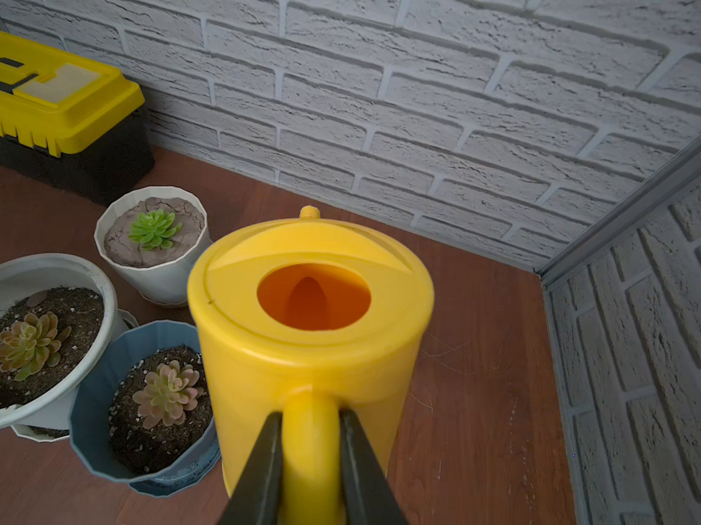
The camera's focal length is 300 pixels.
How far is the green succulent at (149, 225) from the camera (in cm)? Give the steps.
Physical size ≈ 4.7 cm
Endpoints: (137, 220), (170, 236)
Apparent size = √((170 − 137)² + (236 − 220)²) = 37 px
Distance from the camera = focal length × physical size ÷ apparent size = 300 × 4.7 ÷ 37 = 38.1 cm
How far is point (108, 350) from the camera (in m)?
0.309
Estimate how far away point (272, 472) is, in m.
0.061
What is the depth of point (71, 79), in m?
0.477
